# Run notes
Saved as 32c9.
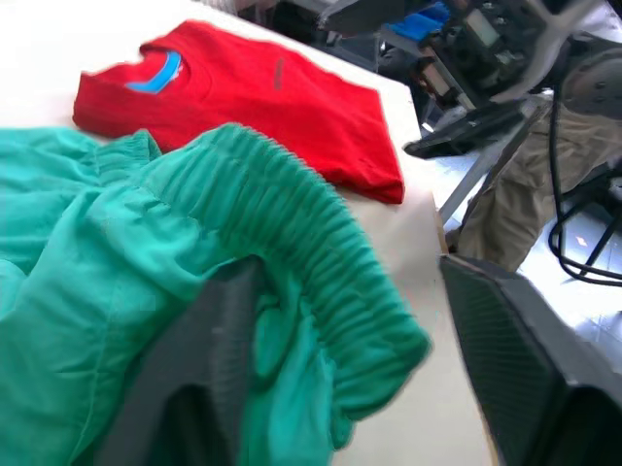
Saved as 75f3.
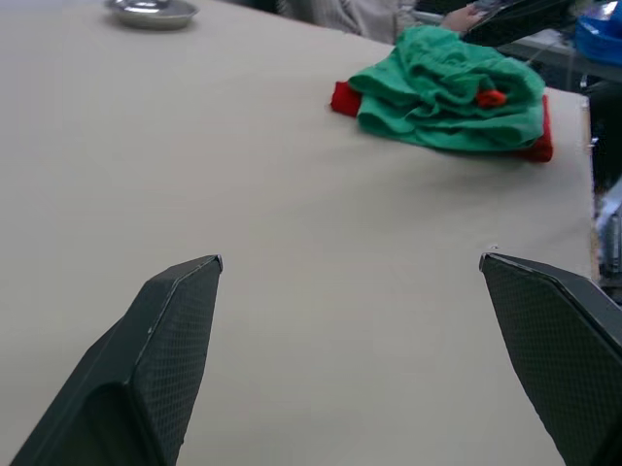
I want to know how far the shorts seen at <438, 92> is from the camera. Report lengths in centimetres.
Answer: 38.7
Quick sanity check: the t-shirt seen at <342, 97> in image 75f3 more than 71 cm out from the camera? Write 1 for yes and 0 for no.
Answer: 0
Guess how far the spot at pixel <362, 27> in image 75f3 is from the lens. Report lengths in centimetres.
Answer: 89.8
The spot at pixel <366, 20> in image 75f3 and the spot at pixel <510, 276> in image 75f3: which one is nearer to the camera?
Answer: spot at pixel <510, 276> in image 75f3
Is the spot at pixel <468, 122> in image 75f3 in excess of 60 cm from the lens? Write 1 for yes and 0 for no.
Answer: 0
